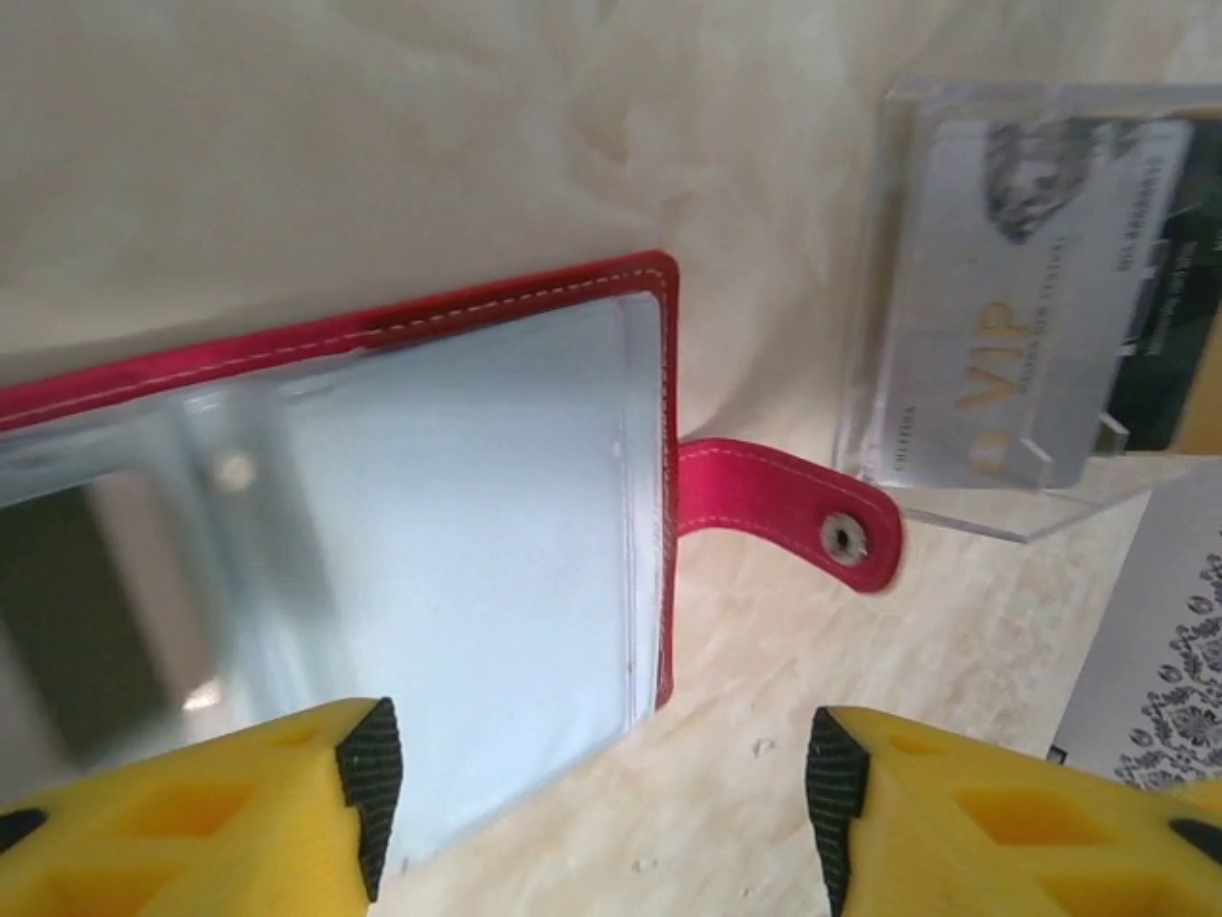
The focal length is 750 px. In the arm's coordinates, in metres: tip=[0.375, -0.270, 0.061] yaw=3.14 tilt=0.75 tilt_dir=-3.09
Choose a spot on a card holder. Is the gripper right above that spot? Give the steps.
Card holder: at (480, 497)
Going straight down, the gripper lands at: (450, 616)
Gap right in the image ≈ 0.006 m
Gap up in the image ≈ 0.018 m
Image right, in the arm's axes = (cos(yaw), sin(yaw)) = (cos(3.14), sin(3.14)) = (-1.000, 0.002)
Image up, in the arm's axes = (-sin(yaw), cos(yaw)) = (-0.002, -1.000)
Move = gap right × image right + gap up × image up = 0.006 × (-1.000, 0.002) + 0.018 × (-0.002, -1.000) = (-0.006, -0.018) m
Target = tip + move = (0.375, -0.270) + (-0.006, -0.018) = (0.369, -0.288) m
Distance to move = √((-0.006)² + (-0.018)²) = 0.019 m
Lined up (within 0.02 m)? 0.019 < 0.02, so yes
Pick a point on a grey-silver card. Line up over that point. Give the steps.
Grey-silver card: at (993, 325)
Going straight down, the gripper lands at: (450, 616)
Gap right in the image ≈ 0.141 m
Gap up in the image ≈ 0.027 m
Image right, in the arm's axes = (cos(yaw), sin(yaw)) = (cos(3.14), sin(3.14)) = (-1.000, 0.002)
Image up, in the arm's axes = (-sin(yaw), cos(yaw)) = (-0.002, -1.000)
Move = gap right × image right + gap up × image up = 0.141 × (-1.000, 0.002) + 0.027 × (-0.002, -1.000) = (-0.141, -0.027) m
Target = tip + move = (0.375, -0.270) + (-0.141, -0.027) = (0.234, -0.297) m
Distance to move = √((-0.141)² + (-0.027)²) = 0.144 m
Lined up before the move (within 0.02 m)? 0.144 ≥ 0.02, so no
